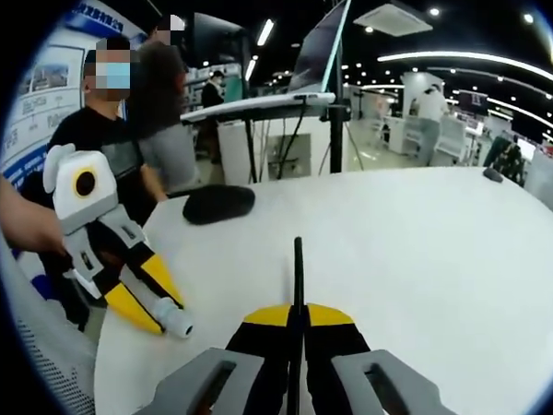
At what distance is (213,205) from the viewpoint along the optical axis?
0.794 feet

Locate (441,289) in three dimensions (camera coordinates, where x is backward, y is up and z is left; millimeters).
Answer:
(-116, -73, -145)

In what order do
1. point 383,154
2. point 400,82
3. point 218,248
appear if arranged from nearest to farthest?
point 218,248
point 383,154
point 400,82

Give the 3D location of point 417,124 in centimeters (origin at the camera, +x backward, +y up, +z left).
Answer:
(-243.6, 141.4, -234.9)

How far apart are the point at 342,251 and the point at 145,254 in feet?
0.600

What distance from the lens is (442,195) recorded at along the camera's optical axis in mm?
262

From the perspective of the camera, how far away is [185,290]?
14.6cm

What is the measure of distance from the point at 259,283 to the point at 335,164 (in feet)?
1.458

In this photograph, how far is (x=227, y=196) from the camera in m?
0.254

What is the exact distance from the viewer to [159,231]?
230 mm

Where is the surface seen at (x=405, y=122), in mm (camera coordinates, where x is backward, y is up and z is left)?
(-2790, 1608, -2369)

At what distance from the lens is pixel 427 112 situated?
2216 mm

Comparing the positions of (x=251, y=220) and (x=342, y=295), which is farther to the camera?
(x=251, y=220)

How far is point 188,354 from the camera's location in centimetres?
9.5

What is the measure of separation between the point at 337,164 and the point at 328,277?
421 mm

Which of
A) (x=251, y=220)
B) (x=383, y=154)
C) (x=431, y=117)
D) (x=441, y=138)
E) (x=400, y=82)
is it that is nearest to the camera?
(x=251, y=220)

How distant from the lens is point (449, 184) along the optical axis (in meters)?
0.305

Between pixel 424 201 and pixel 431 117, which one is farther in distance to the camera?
pixel 431 117

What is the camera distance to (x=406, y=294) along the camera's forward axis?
12.3 cm

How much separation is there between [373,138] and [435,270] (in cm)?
472.7

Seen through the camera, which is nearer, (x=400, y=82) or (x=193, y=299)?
(x=193, y=299)

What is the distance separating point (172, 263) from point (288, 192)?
0.196 metres

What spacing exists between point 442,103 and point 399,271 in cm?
362.1
